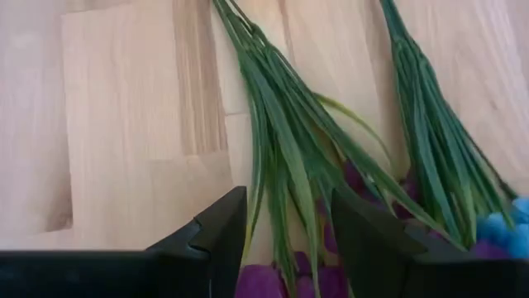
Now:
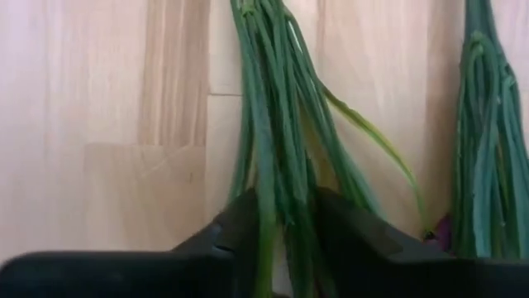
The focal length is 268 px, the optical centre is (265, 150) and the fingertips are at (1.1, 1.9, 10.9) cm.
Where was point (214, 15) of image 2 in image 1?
[220, 60]
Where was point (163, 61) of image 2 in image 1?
[191, 98]
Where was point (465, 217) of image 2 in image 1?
[418, 162]
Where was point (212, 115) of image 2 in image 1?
[229, 128]
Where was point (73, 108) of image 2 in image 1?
[139, 139]
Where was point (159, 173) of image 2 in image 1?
[200, 172]
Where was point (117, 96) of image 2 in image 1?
[166, 127]
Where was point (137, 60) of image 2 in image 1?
[175, 100]
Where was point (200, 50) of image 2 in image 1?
[214, 87]
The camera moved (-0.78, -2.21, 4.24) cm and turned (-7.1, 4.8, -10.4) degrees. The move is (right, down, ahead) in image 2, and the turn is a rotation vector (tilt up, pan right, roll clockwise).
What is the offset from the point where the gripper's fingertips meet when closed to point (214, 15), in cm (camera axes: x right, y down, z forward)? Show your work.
Same point in image 1: (220, 60)
Lens distortion: small
Without the rotation = (220, 60) rotated by (7.1, -4.8, 10.4) degrees = (215, 10)
Disparity in y = 10 - 15 = -5 px, too small to triangulate
Depth: about 10.2 cm
Right of the camera = (x - centre x) * depth / focal length = (214 - 265) * 10.2 / 268 = -1.9 cm
Down from the camera = (y - centre y) * depth / focal length = (15 - 150) * 10.2 / 268 = -5.1 cm
From the fingertips = (right, down, depth) - fingertips = (-1.9, -5.1, 10.2) - (1.1, 1.9, 10.9) = (-3.0, -7.0, -0.7) cm
Between the fingers? no
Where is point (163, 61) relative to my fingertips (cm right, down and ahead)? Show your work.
Same point in image 1: (191, 98)
Lens distortion: small
Without the rotation = (191, 98) rotated by (7.1, -4.8, 10.4) degrees = (178, 45)
Disparity in y = 45 - 61 = -16 px
Pixels from centre = 45 - 150 = -105 px
Depth = (focal length * move down - pixels from centre * move ahead) / disparity = (268 * (-2.21) - (-105) * 4.24) / (-16) = (-592.28 - (-445.2)) / (-16) = -147.08 / (-16) = 9.2 cm
Right of the camera = (x - centre x) * depth / focal length = (163 - 265) * 9.2 / 268 = -3.5 cm
Down from the camera = (y - centre y) * depth / focal length = (61 - 150) * 9.2 / 268 = -3.1 cm
From the fingertips = (right, down, depth) - fingertips = (-3.5, -3.1, 9.2) - (1.1, 1.9, 10.9) = (-4.6, -5.0, -1.7) cm
Between the fingers? no
